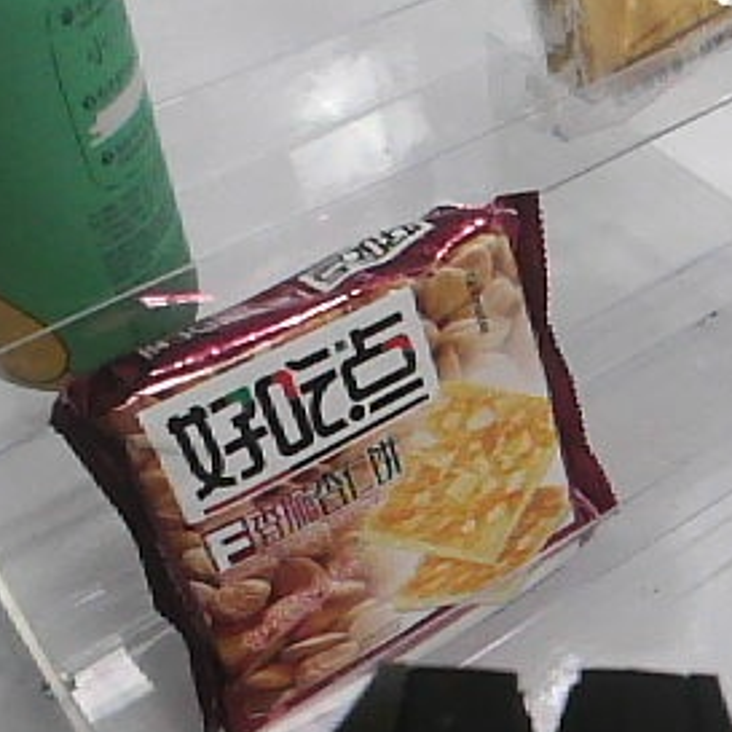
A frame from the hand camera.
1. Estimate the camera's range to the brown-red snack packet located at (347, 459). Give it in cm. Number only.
36.0
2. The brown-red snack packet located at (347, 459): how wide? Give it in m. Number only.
0.136
